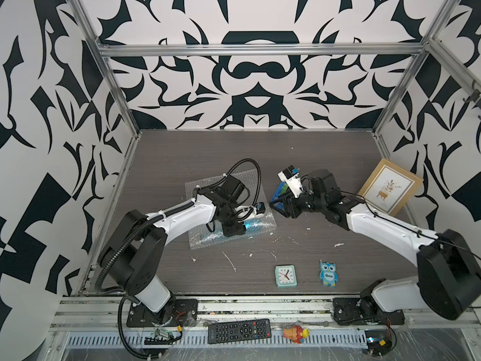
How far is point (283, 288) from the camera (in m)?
0.80
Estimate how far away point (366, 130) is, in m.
1.26
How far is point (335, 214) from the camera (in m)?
0.64
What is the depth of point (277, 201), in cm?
77.9
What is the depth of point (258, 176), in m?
0.79
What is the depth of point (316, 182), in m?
0.69
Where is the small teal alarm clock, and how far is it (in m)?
(285, 273), 0.807 m
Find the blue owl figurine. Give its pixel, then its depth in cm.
(328, 274), 81.1 cm
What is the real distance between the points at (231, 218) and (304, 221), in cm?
31.9
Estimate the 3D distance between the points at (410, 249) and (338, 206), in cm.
19.0
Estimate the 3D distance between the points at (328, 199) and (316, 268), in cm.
29.7
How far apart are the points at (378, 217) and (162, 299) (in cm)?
54.2
